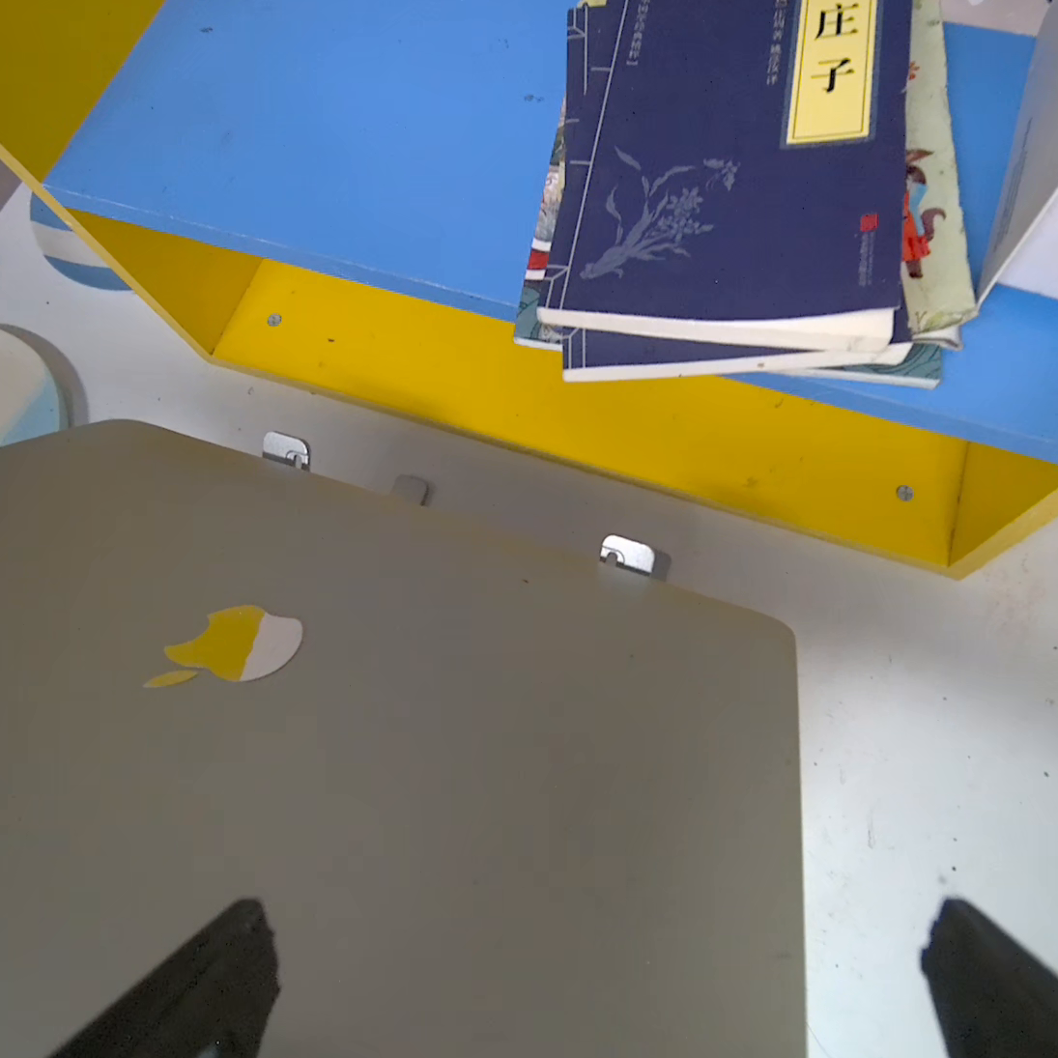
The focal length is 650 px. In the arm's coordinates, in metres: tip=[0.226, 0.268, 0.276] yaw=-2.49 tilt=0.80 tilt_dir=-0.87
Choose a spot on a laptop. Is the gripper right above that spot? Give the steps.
Laptop: pixel (102, 680)
Where the gripper would land: (614, 892)
Gap right in the picture ≈ -0.129 m
Gap up in the picture ≈ 0.045 m
Picture right, in the arm's axes = (cos(yaw), sin(yaw)) = (cos(-2.49), sin(-2.49)) = (-0.795, -0.606)
Picture up, in the arm's axes = (-sin(yaw), cos(yaw)) = (0.606, -0.795)
Move = gap right × picture right + gap up × picture up = -0.129 × (-0.795, -0.606) + 0.045 × (0.606, -0.795) = (0.130, 0.042) m
Goal = tip + move = (0.226, 0.268) + (0.130, 0.042) = (0.356, 0.310) m
Length of the move = √(0.130² + 0.042²) = 0.137 m
Lined up (within 0.02 m)? 0.137 ≥ 0.02, so no
